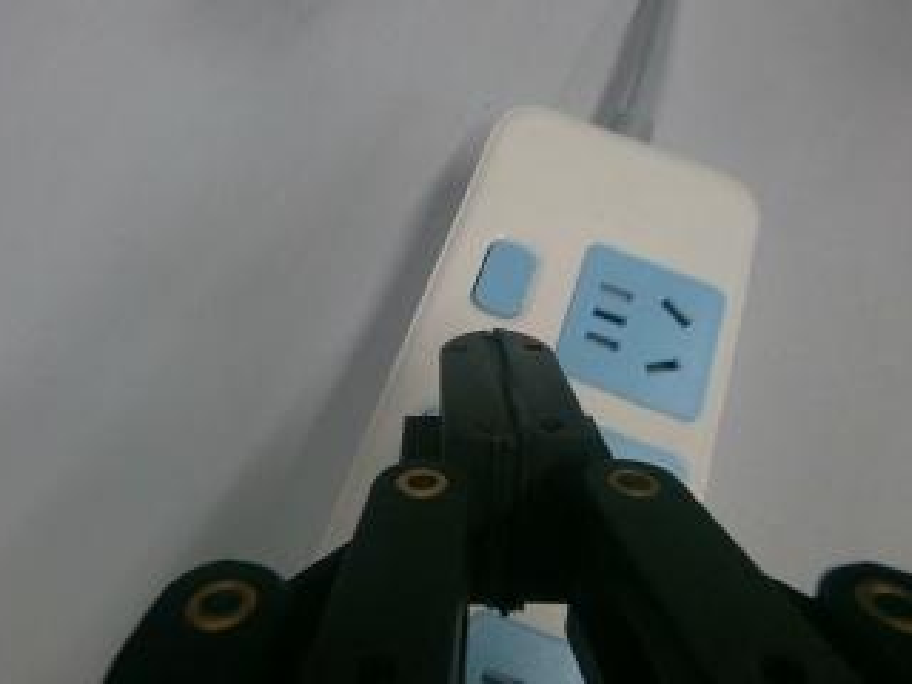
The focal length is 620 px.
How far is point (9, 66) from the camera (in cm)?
18.1
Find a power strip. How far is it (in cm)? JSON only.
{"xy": [594, 260], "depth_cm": 14.4}
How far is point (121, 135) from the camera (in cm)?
17.7
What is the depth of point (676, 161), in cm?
15.6
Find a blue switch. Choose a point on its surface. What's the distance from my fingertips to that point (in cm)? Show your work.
Where the fingertips would meet: at (486, 383), depth ≈ 11.4 cm
Blue switch: at (511, 263), depth ≈ 14.3 cm
Forward = object depth - fingertip depth = 14.3 - 11.4 = 2.9 cm
Right of the fingertips ≈ 0.8 cm
Down from the fingertips ≈ -2.6 cm
Straight-line distance = sqrt(forward^2 + right^2 + down^2) = sqrt(2.9^2 + 0.8^2 + (-2.6)^2) = 4.0 cm
